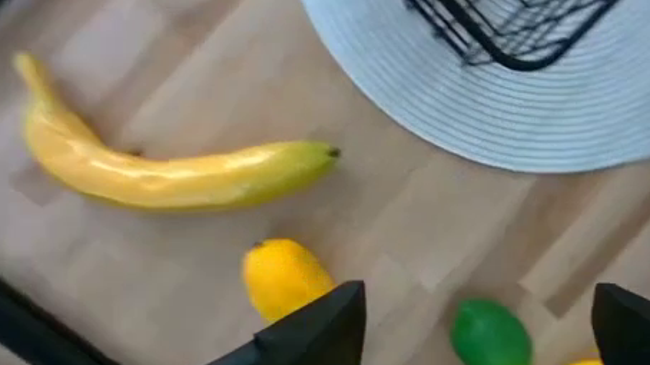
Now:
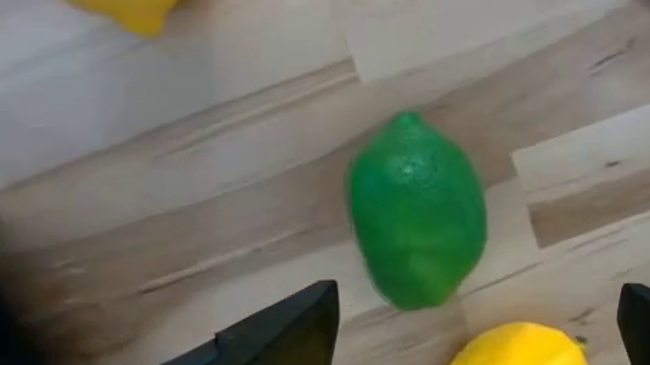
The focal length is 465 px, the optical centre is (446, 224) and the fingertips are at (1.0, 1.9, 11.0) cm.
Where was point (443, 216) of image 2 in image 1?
[507, 345]
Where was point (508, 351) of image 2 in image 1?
out of view
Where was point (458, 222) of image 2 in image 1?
[515, 345]
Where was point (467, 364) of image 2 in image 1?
out of view
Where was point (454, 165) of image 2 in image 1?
[500, 317]
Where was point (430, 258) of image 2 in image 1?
out of view
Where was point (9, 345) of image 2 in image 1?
out of view
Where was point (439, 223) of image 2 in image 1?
[507, 349]
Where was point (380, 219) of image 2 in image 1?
[476, 356]
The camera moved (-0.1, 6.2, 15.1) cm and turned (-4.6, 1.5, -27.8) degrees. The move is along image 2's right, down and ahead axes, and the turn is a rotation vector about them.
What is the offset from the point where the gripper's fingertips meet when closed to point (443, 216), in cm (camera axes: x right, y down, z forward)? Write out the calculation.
Same point in image 1: (507, 345)
Lens distortion: small
Without the rotation = (507, 345) rotated by (4.6, -1.5, 27.8) degrees = (441, 318)
Shift in y = 318 - 216 = 102 px
Pixels from centre = 318 - 224 = 94 px
Depth = (focal length * move down - pixels from centre * move ahead) / shift = (465 * 6.2 - 94 * 15.1) / 102 = (2883 - 1419.4) / 102 = 1463.6 / 102 = 14.3 cm
Right of the camera = (x - centre x) * depth / focal length = (443 - 446) * 14.3 / 465 = -0.1 cm
Down from the camera = (y - centre y) * depth / focal length = (216 - 224) * 14.3 / 465 = -0.2 cm
Offset = (right, down, depth) - fingertips = (-0.1, -0.2, 14.3) - (1.0, 1.9, 11.0) = (-1.1, -2.1, 3.3) cm
Would the fingertips close on that exact spot? no
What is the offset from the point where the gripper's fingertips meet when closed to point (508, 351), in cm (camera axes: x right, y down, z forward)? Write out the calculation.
Same point in image 1: out of view, so can't triangulate
Estimated depth ~ 18.0 cm
Right of the camera = (x - centre x) * depth / focal length = (508 - 446) * 18.0 / 465 = 2.4 cm
Down from the camera = (y - centre y) * depth / focal length = (351 - 224) * 18.0 / 465 = 4.9 cm
Offset = (right, down, depth) - fingertips = (2.4, 4.9, 18.0) - (1.0, 1.9, 11.0) = (1.4, 3.0, 7.0) cm
Would the fingertips close on that exact spot? no
